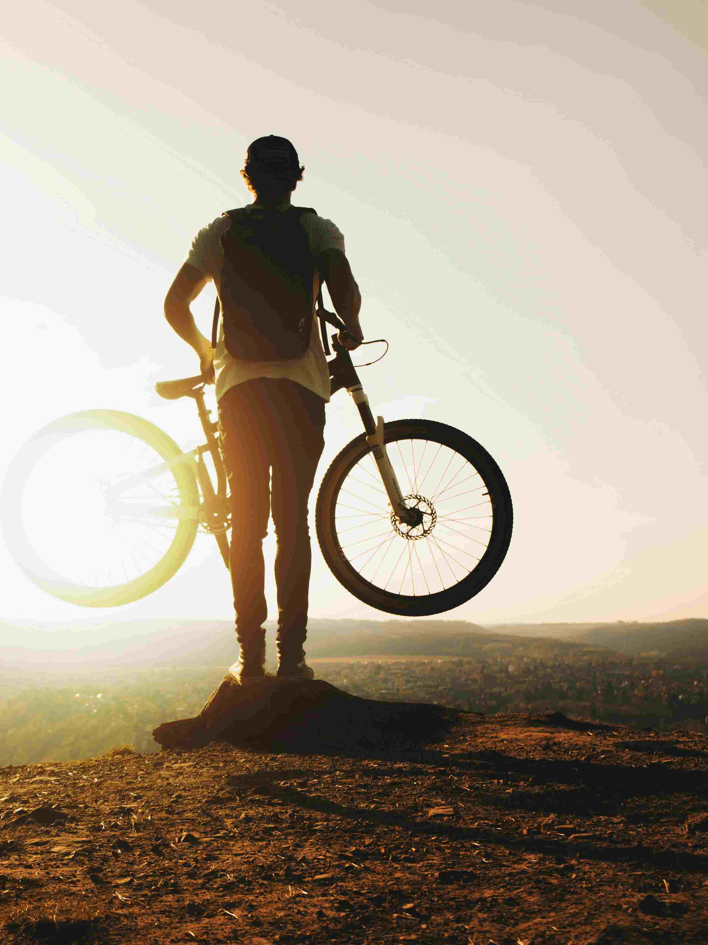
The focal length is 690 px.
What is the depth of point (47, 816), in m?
3.264
